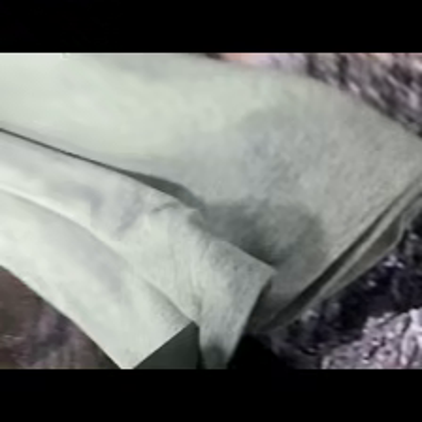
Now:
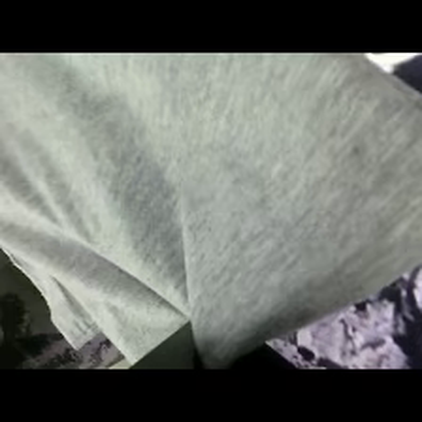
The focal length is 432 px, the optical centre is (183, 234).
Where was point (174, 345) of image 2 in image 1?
on the gripper
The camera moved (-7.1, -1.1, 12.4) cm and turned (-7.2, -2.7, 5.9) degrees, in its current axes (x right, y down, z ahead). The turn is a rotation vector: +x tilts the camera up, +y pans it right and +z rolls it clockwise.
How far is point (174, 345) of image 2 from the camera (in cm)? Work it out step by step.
Same point in image 1: it moves with the camera, so can't triangulate
Estimated depth ≈ 13.2 cm
